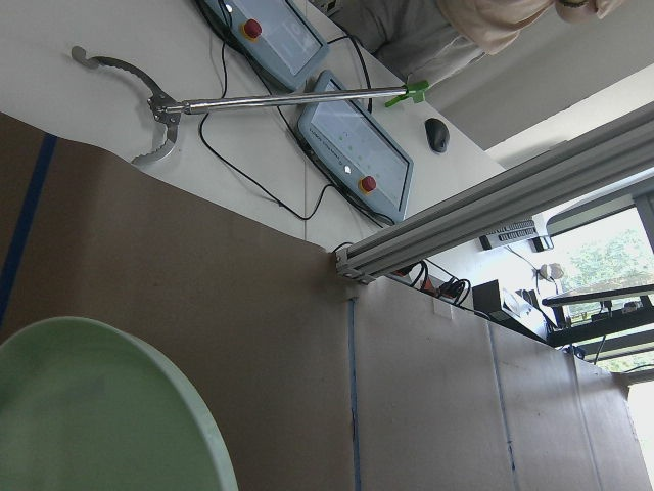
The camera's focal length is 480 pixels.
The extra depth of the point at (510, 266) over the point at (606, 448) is 21.7cm.
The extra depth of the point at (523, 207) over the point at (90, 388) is 26.1cm.
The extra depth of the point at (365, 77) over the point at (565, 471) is 18.0cm.
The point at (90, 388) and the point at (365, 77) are 101.9cm apart.
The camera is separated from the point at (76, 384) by 25.1cm.
